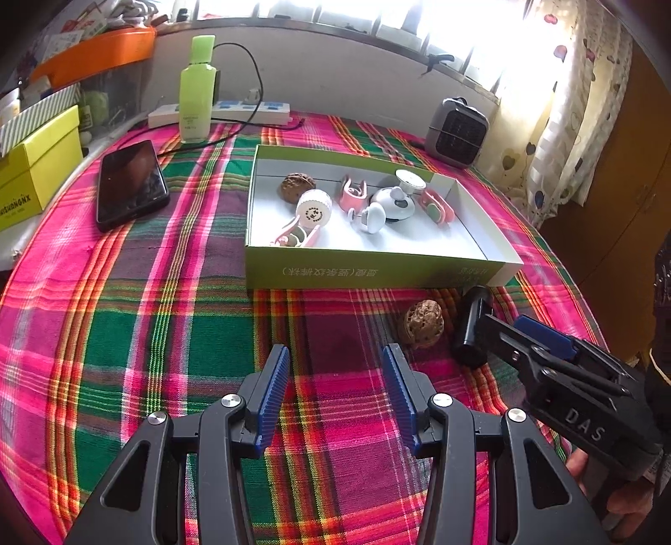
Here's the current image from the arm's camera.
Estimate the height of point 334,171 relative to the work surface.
1.5 cm

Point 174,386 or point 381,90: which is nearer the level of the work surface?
point 174,386

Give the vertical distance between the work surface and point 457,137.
6.2 cm

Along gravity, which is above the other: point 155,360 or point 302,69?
point 302,69

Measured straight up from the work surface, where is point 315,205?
2.5 cm

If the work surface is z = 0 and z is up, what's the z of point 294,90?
3.4 cm

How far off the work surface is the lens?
13.1 cm

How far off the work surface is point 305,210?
1.9 cm

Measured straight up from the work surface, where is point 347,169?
2.0 cm

